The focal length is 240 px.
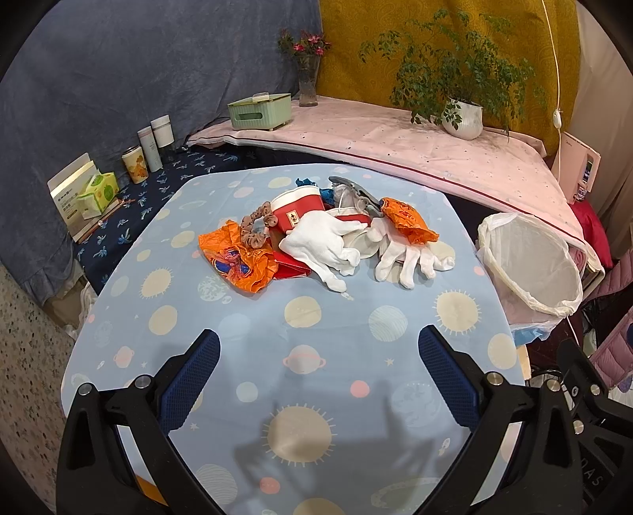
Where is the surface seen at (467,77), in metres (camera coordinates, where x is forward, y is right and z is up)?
(0.543, 0.513, 0.617)

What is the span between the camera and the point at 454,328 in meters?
0.25

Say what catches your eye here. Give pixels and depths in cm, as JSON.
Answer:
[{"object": "table", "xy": [317, 396], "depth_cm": 21.6}]

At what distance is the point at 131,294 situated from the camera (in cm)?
32.3

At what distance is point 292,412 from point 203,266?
10.18 inches

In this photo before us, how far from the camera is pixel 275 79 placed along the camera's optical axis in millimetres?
1023

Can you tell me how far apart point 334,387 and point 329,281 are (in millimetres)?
132

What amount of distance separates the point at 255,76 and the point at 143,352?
123.0 cm

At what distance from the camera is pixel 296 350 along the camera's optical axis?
255 mm

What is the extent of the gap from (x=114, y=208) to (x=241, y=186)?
485mm

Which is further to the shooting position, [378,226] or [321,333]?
[378,226]

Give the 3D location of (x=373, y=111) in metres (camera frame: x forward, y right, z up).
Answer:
(0.909, 0.244, 0.636)

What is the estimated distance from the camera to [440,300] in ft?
0.93

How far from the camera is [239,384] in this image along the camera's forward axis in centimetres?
22.6

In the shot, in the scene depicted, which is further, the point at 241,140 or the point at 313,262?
the point at 241,140

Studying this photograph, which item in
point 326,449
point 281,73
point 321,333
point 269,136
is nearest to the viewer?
point 326,449

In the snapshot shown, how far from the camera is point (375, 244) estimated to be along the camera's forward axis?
334 mm

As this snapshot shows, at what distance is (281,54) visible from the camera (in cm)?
91.9
